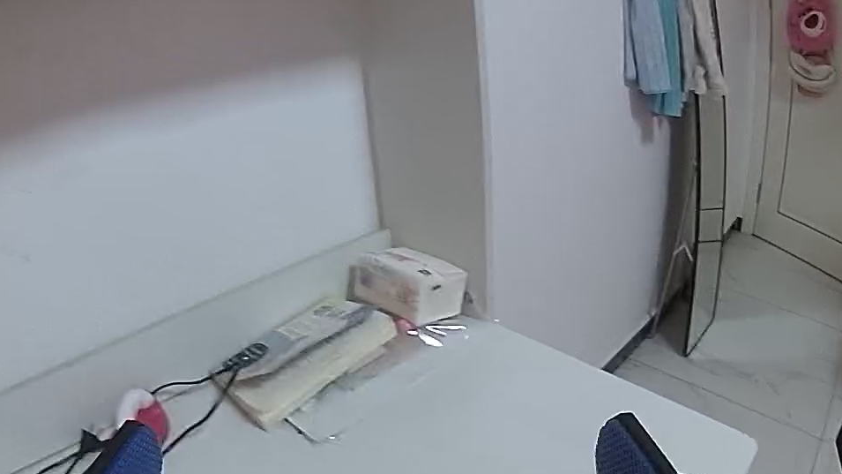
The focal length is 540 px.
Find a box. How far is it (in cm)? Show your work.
Location: (413, 286)
Edge pixels: (355, 263), (462, 306)
Size in pixels = sqrt((462 - 355)^2 + (306 - 263)^2) = 115 px
True size: about 15.7 cm
Depth = focal length * true size / size in pixels = 540 * 15.7 / 115 = 73.7 cm
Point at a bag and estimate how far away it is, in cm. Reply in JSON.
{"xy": [815, 71], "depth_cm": 179.2}
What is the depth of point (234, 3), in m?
0.569
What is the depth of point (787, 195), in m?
2.239
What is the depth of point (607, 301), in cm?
151.4
